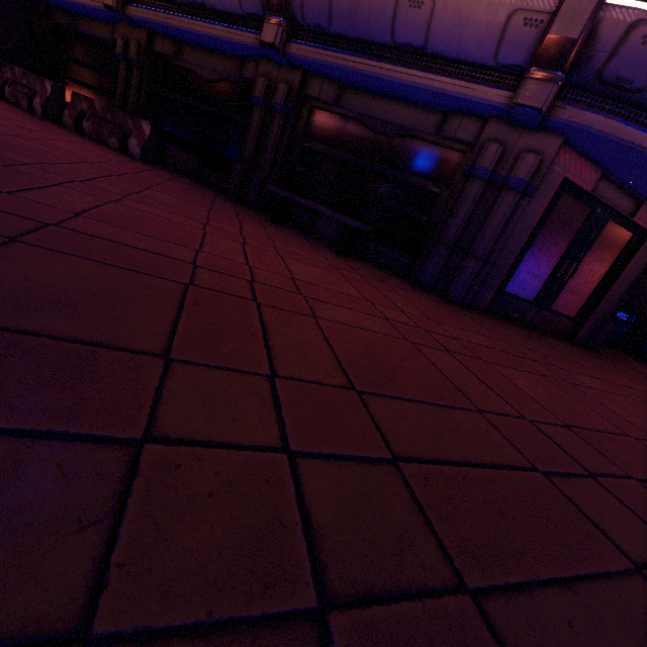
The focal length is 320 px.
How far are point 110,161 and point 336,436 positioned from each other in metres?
6.78

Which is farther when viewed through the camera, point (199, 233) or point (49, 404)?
point (199, 233)

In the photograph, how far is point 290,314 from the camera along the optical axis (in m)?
2.25

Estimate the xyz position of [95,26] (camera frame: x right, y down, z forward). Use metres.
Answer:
(-6.76, -8.80, 9.59)

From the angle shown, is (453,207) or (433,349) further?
(453,207)

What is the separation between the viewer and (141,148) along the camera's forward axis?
7.52m

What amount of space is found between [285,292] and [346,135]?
5703 millimetres

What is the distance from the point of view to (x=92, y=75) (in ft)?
33.4

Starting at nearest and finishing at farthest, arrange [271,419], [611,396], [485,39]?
[271,419]
[611,396]
[485,39]

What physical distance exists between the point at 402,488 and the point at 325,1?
7.46 m

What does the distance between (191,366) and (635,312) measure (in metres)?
15.0

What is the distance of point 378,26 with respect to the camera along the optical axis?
5.28 metres

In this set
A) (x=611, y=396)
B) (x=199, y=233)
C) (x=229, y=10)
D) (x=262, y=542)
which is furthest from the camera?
(x=229, y=10)

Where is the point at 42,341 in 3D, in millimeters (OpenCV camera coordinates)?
(-975, 61, 1124)

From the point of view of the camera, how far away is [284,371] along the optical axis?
1544 mm

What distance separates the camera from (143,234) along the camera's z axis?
265cm

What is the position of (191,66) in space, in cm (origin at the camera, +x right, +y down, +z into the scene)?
(-338, -659, 828)

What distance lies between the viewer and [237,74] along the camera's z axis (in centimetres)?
769

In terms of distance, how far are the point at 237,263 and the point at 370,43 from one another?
5322 millimetres

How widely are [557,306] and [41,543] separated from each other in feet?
27.5

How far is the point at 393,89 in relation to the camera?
5.79m

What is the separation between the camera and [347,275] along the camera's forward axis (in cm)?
439

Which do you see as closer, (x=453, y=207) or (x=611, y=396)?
(x=611, y=396)
